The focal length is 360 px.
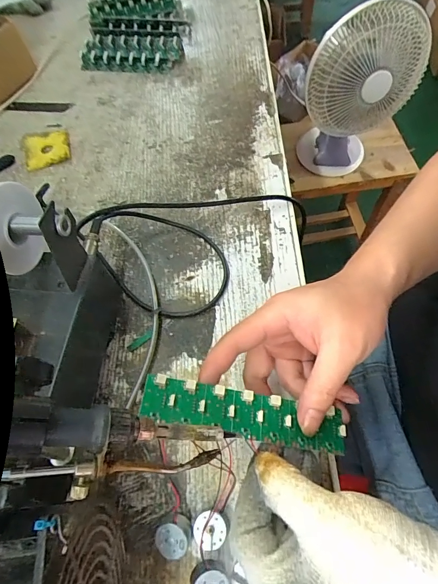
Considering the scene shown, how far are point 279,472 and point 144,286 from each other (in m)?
0.218

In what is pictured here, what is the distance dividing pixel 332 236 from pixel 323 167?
306 millimetres

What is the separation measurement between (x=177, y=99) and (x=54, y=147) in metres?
0.170

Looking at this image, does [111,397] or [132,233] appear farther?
[132,233]

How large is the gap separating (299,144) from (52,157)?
1.918ft

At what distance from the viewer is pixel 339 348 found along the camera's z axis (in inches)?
9.10

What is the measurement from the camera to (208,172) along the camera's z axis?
0.416 metres

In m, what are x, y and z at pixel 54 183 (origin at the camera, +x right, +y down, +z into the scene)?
(-0.196, -0.129, 0.426)

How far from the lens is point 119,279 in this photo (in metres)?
0.361

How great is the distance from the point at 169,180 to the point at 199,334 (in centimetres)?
19.2

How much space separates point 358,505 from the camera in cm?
17.8

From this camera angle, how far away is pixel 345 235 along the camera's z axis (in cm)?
105.6

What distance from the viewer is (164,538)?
0.246m

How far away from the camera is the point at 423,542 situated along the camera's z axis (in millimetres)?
171

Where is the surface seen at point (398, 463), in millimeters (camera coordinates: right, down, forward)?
(182, 173, 363)

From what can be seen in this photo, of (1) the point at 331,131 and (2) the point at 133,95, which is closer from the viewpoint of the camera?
(2) the point at 133,95

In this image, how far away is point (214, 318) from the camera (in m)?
0.335

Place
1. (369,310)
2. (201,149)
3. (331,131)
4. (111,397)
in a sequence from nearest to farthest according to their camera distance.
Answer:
(369,310), (111,397), (201,149), (331,131)

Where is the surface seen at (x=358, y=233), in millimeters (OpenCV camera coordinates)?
(410, -172, 1051)

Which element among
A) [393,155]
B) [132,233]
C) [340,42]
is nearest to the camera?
[132,233]

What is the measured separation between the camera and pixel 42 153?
0.448 metres

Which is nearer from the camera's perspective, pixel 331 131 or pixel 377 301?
pixel 377 301

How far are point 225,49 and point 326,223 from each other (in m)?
0.663
